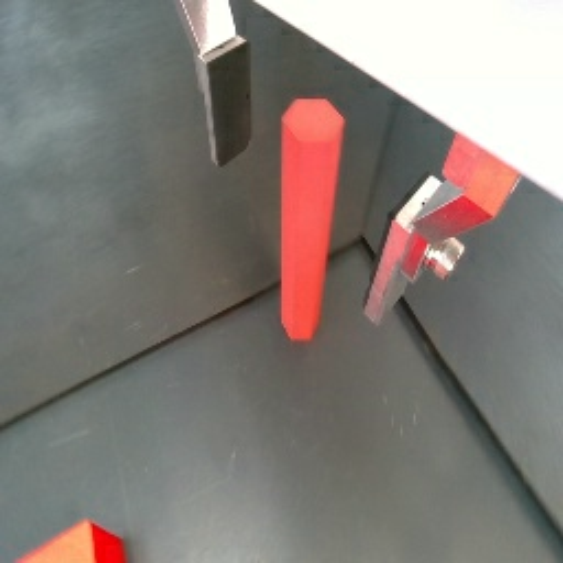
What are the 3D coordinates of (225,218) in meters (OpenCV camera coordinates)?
(-0.042, -0.041, 0.291)

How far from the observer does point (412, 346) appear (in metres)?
0.292

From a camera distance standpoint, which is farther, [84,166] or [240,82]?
[84,166]

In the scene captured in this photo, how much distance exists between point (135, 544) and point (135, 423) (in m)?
0.063

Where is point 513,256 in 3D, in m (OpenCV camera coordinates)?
(0.177, -0.016, 0.254)

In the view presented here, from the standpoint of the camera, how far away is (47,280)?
9.97 inches

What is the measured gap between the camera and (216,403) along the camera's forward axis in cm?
26.9

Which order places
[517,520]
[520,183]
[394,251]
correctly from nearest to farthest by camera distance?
[394,251] → [517,520] → [520,183]

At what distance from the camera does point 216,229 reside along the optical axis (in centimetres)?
28.9

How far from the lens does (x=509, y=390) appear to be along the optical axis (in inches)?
9.62

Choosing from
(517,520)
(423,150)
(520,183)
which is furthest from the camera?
(423,150)

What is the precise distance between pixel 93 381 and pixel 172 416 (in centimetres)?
7.2

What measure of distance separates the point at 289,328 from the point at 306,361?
25mm

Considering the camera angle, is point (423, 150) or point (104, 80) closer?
point (104, 80)

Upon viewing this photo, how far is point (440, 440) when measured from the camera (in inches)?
10.05

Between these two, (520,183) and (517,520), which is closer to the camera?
(517,520)

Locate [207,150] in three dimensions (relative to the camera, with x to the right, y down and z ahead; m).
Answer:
(-0.054, -0.081, 0.280)

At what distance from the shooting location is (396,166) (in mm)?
322

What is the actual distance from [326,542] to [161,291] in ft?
0.606

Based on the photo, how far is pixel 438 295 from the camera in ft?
0.928

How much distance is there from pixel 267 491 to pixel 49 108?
25.5 centimetres

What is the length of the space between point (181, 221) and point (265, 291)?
0.291 ft

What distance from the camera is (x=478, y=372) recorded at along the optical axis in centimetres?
25.8
